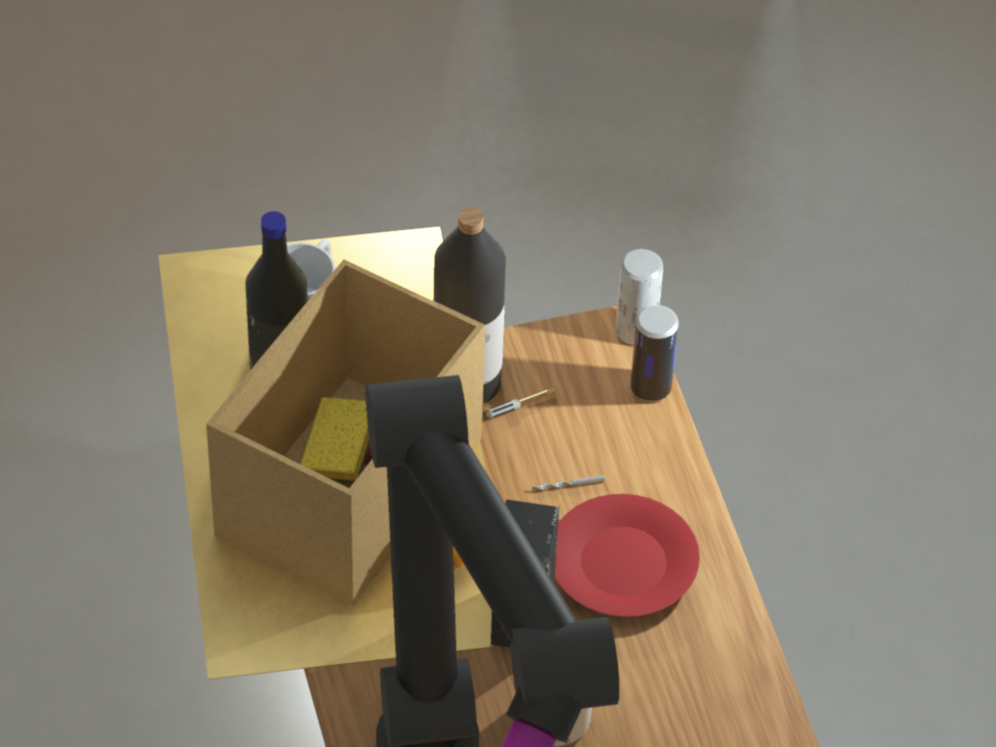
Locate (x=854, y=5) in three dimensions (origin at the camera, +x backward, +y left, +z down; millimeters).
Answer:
(-5572, -601, -621)

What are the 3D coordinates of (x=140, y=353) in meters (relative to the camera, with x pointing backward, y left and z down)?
(-5.059, 0.547, -0.031)

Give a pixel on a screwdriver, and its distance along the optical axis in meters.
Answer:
(514, 404), 4.149 meters

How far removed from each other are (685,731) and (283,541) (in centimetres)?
52.9

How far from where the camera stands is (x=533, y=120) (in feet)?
17.673

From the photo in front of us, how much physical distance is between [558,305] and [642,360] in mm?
1036

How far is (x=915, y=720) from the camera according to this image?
4669 mm

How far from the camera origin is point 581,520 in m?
4.036

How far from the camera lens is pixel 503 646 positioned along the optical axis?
393.2cm

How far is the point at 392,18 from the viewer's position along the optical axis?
552.7 cm

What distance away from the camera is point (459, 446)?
3482mm

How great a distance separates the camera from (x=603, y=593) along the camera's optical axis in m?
3.977

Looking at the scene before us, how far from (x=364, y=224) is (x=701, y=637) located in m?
1.474

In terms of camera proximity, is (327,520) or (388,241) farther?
(388,241)

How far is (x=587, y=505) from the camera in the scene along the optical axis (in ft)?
13.273

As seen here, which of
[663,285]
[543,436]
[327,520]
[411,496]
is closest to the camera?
[411,496]

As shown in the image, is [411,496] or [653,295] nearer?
[411,496]

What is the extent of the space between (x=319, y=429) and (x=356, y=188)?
1282 mm
